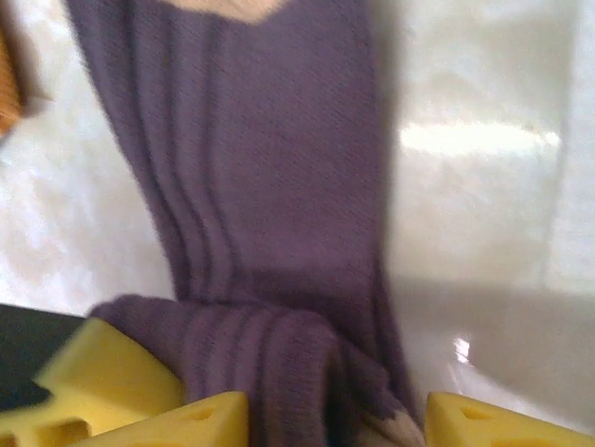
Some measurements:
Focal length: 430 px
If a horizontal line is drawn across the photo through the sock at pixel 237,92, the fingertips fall below it.
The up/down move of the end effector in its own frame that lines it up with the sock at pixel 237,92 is 6.2 centimetres up.
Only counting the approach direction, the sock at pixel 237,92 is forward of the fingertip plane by 4.9 centimetres.
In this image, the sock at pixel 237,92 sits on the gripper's left.
